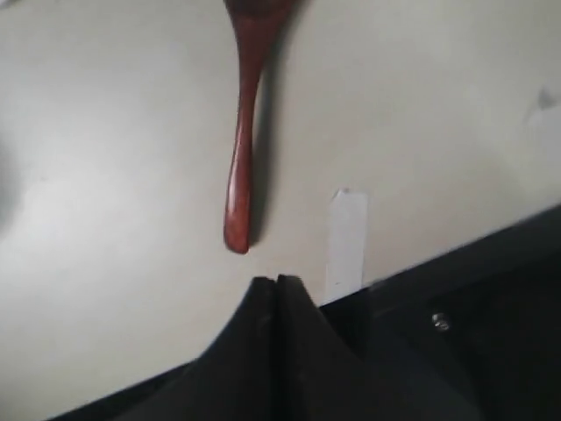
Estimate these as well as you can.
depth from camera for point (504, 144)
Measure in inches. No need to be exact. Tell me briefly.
The depth of point (504, 144) is 8 inches.
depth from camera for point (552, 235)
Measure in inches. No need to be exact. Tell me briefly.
The depth of point (552, 235) is 8 inches.
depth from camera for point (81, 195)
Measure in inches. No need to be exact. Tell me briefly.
The depth of point (81, 195) is 10 inches.
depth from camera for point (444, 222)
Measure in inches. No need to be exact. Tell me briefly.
The depth of point (444, 222) is 9 inches.
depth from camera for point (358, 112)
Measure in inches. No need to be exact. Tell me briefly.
The depth of point (358, 112) is 8 inches.
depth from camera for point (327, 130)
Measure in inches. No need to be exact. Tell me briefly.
The depth of point (327, 130) is 8 inches.
